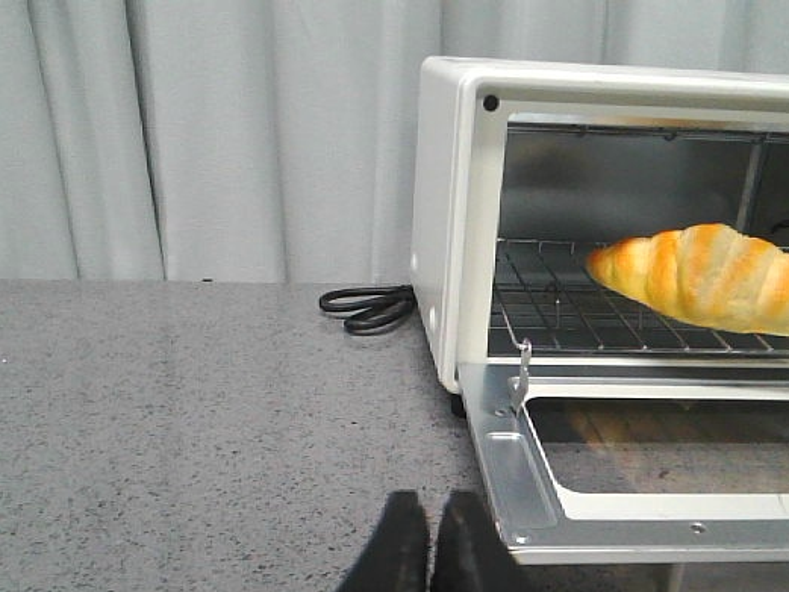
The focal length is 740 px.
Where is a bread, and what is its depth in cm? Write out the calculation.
Pixel: (709, 276)
Endpoints: (718, 328), (748, 237)
Size in pixels = sqrt((748 - 718)**2 + (328 - 237)**2) = 96 px
Real size ~ 5.3 cm
Distance from the camera = focal length * real size / size in pixels = 740 * 5.3 / 96 = 40.9 cm
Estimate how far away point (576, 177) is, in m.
0.604
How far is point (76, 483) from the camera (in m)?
0.378
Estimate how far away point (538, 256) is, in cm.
61.5
